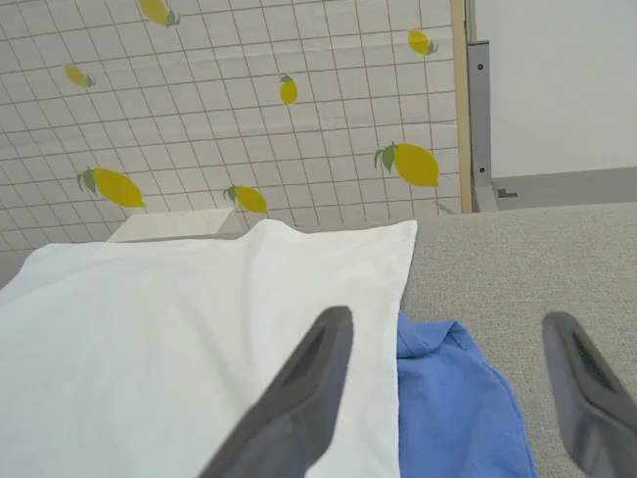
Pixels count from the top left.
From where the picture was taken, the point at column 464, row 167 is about 90 centimetres away.
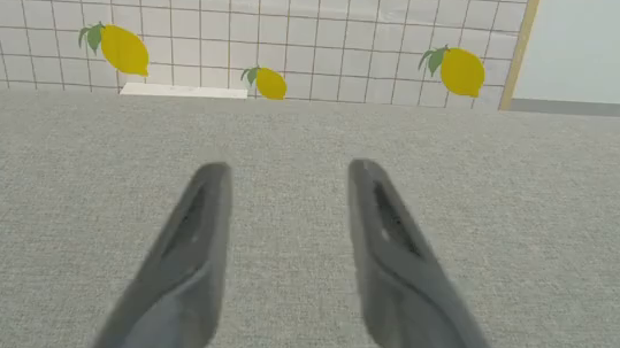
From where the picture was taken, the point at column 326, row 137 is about 42 centimetres away.
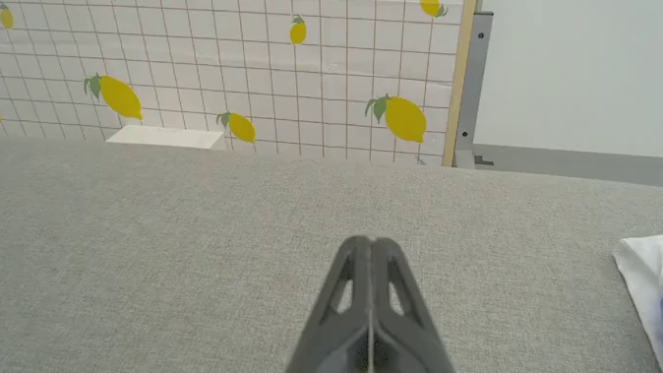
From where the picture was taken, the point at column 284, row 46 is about 92 centimetres away.
